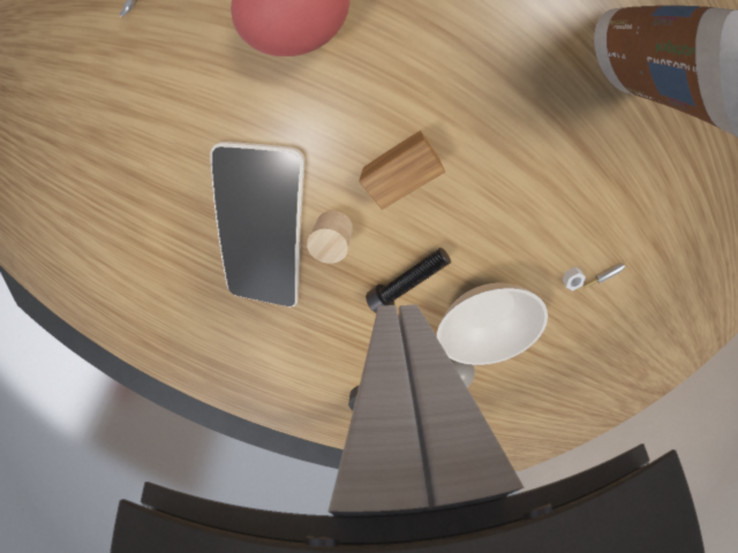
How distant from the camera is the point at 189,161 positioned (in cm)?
20.1

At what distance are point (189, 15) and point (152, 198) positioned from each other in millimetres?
169

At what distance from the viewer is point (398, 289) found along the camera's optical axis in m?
0.247

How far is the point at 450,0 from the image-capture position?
121 mm

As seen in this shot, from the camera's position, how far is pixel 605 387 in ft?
1.273

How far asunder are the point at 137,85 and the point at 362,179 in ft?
0.687

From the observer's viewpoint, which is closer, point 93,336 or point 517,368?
point 517,368

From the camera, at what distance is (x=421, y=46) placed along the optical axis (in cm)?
14.4

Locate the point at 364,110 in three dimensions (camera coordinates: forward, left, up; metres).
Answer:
(0.174, 0.003, 0.109)

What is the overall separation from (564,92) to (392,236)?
17.5 cm

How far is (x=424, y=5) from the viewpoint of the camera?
0.409 feet

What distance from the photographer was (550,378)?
36.2cm

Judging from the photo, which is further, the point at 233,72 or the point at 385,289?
the point at 385,289

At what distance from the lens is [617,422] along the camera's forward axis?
51.5 centimetres

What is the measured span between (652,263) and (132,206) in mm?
556

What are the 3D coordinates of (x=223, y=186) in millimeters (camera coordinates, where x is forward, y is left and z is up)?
(206, 114, 71)

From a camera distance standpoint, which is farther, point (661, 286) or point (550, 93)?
point (661, 286)
